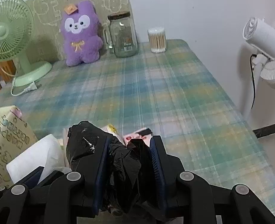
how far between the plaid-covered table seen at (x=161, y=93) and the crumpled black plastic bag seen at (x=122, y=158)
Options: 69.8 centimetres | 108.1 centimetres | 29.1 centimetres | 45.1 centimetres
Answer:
29.1 centimetres
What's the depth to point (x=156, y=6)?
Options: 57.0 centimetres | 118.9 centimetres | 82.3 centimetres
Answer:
57.0 centimetres
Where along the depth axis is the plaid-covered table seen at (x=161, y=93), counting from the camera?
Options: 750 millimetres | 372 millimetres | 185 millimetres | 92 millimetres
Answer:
372 millimetres
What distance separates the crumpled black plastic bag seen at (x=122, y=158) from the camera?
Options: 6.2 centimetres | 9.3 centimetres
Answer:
9.3 centimetres
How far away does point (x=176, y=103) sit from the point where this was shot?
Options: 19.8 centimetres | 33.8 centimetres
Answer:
33.8 centimetres
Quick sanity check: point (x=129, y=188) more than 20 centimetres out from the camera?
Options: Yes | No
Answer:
No
